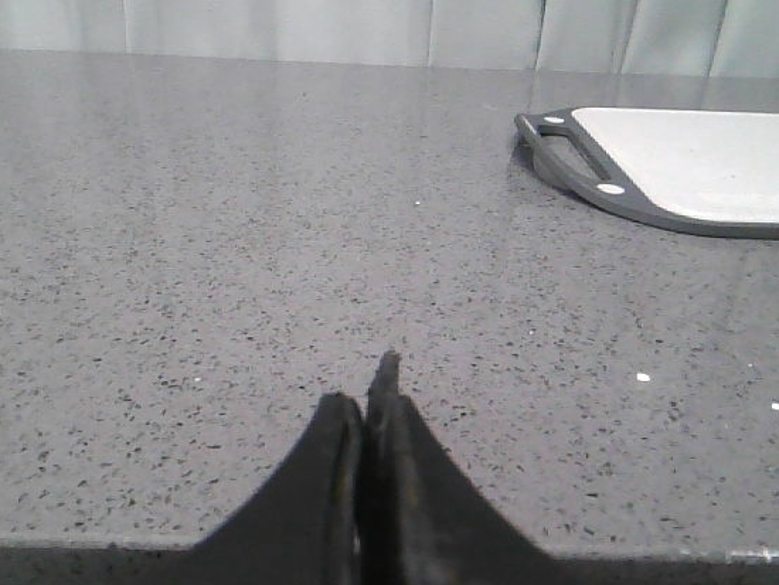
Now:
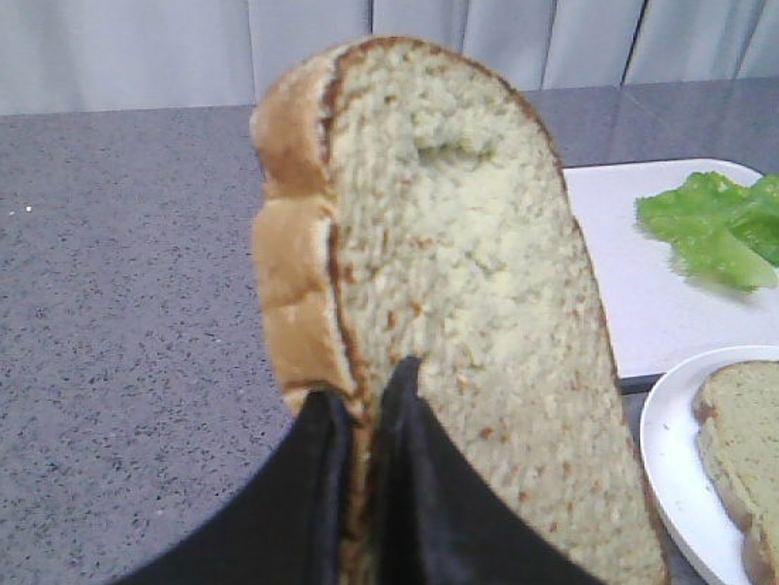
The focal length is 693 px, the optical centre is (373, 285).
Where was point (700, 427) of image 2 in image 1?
out of view
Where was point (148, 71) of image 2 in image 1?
[336, 33]
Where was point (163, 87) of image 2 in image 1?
[348, 48]
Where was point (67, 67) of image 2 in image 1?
[270, 24]
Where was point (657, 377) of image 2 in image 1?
out of view
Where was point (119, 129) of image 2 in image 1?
[307, 76]
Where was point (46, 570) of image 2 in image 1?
[246, 270]
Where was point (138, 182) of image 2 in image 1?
[323, 100]
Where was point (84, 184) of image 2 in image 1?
[277, 98]
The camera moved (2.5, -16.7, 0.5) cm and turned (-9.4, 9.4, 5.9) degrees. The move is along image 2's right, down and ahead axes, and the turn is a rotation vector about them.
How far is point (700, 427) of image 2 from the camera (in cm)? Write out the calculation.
Same point in image 1: out of view, so can't triangulate
Depth ≈ 35.1 cm
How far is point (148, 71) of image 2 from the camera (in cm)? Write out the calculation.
Same point in image 1: (336, 33)
Lens distortion: small
Without the rotation = (336, 33) rotated by (9.4, -9.4, -5.9) degrees = (177, -102)
Disparity in y = -102 - 71 = -173 px
Pixels from centre = -102 - 285 = -387 px
Depth = (focal length · move down - pixels from centre · move ahead) / disparity = (693 · (-16.7) - (-387) · 0.5) / (-173) = (-11573.1 - (-193.5)) / (-173) = -11379.6 / (-173) = 65.8 cm
